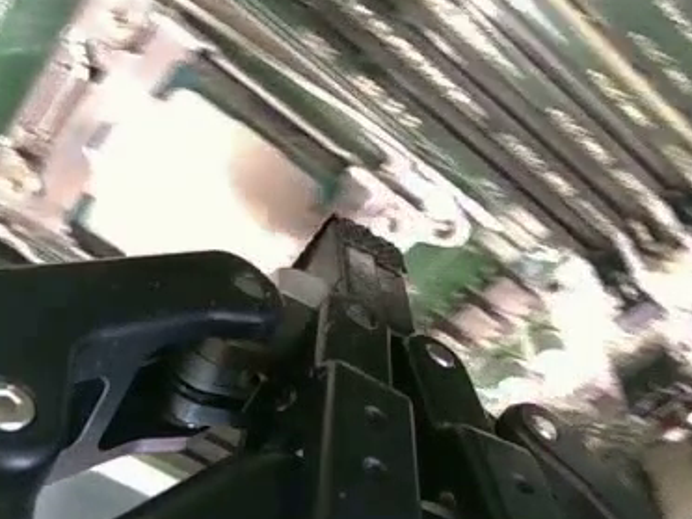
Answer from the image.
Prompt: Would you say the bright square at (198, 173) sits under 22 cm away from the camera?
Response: Yes

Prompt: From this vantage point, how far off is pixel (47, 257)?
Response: The depth is 17.6 cm.

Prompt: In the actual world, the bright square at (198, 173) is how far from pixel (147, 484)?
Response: They're about 11.6 cm apart.

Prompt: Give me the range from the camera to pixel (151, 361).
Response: Its depth is about 10.7 cm.

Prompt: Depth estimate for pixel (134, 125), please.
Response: Maybe 15.1 cm.

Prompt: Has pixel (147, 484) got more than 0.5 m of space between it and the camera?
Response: No

